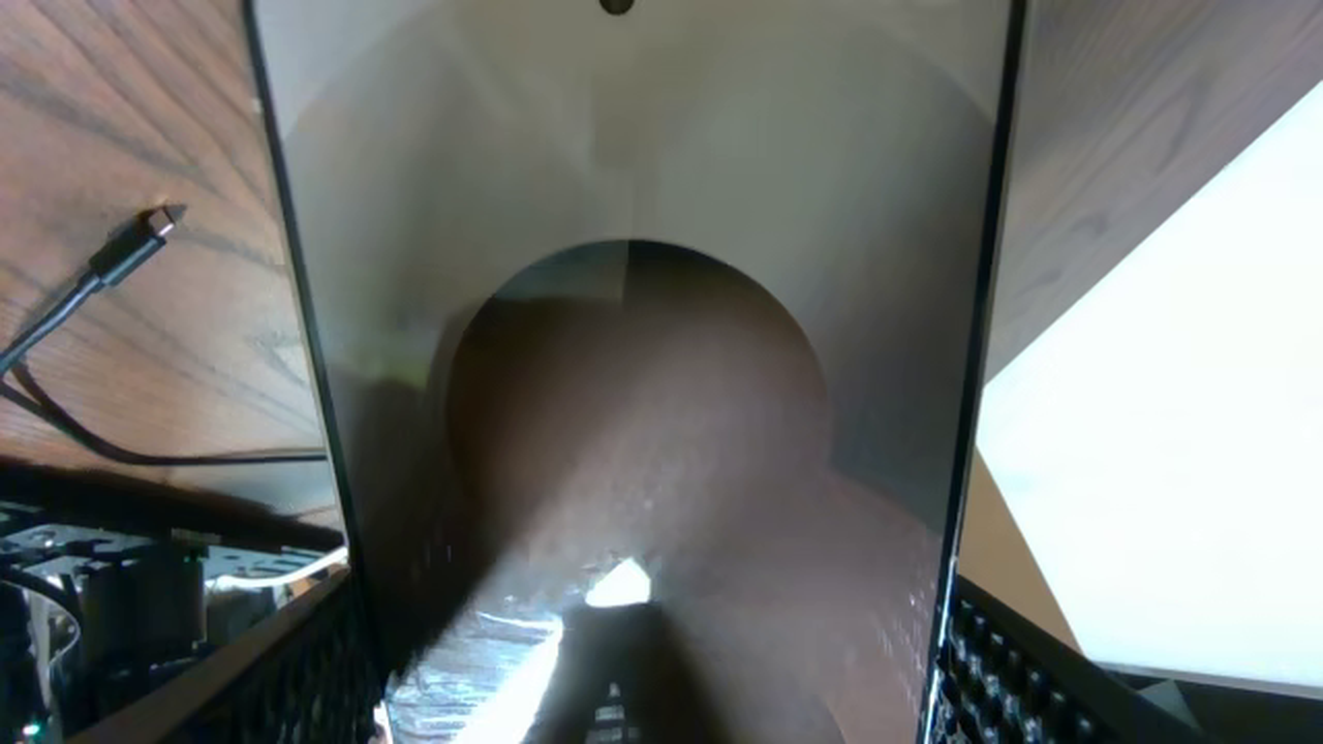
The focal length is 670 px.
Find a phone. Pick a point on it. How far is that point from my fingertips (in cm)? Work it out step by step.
Where the fingertips would meet: at (660, 610), depth: about 9.5 cm
Phone: at (641, 203), depth: about 7.5 cm
Ahead = object depth - fingertip depth = 7.5 - 9.5 = -2.0 cm
Right of the fingertips: about -0.2 cm
Down from the fingertips: about -5.2 cm
Distance = sqrt(ahead^2 + right^2 + down^2) = sqrt((-2.0)^2 + (-0.2)^2 + (-5.2)^2) = 5.6 cm
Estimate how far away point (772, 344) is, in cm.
7.8
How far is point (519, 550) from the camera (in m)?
0.090
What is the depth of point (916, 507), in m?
0.083
